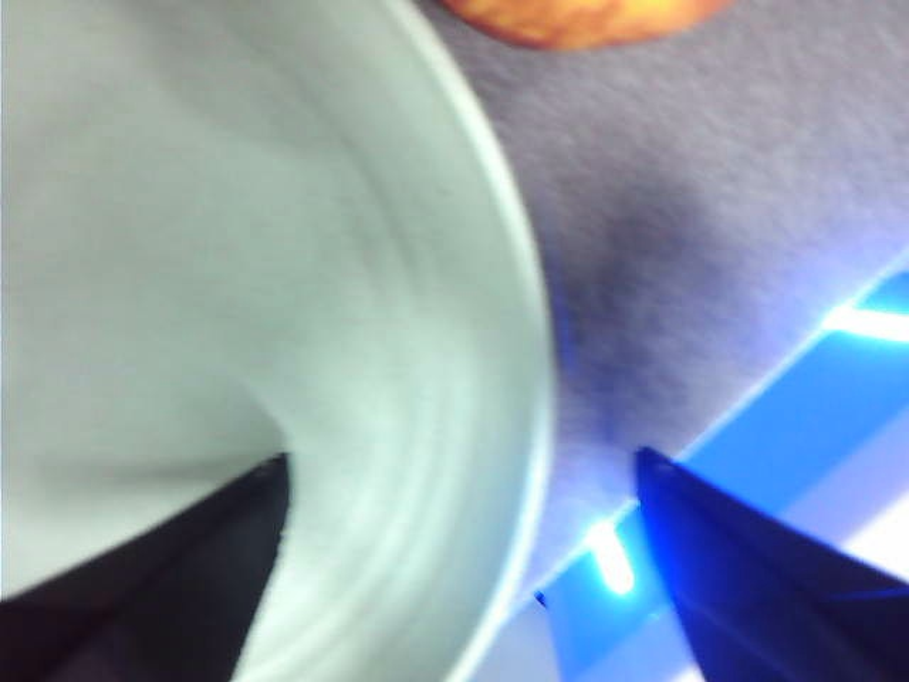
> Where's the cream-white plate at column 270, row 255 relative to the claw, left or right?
left
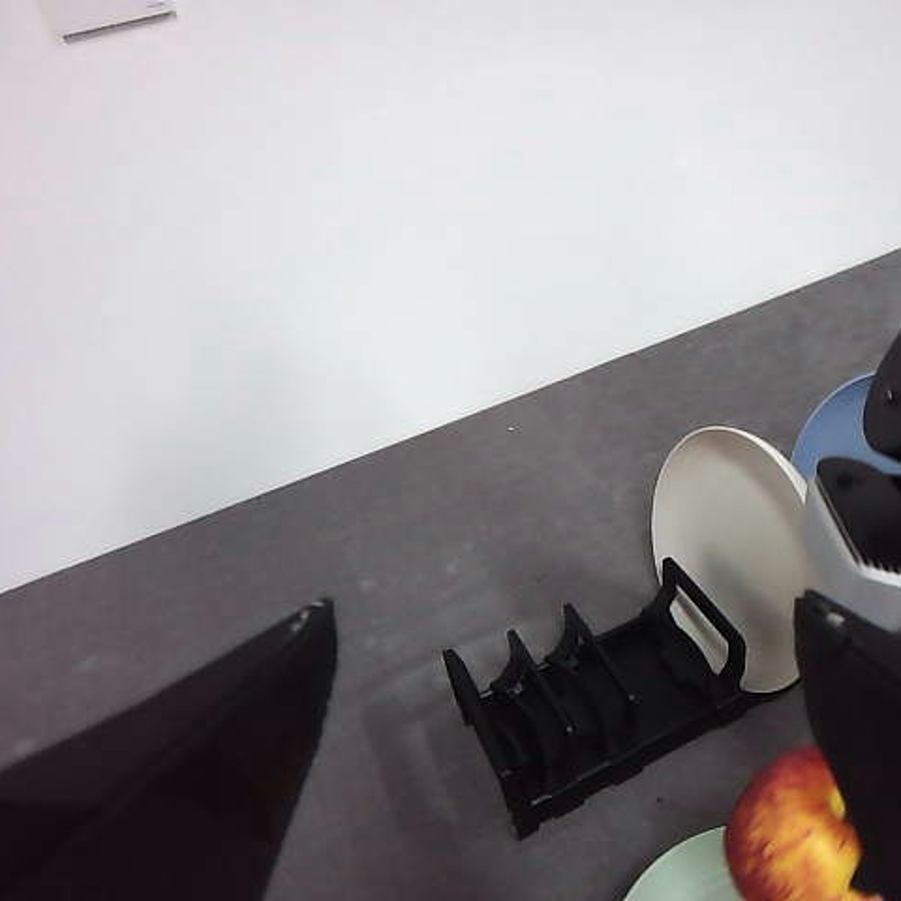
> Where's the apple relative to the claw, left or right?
right
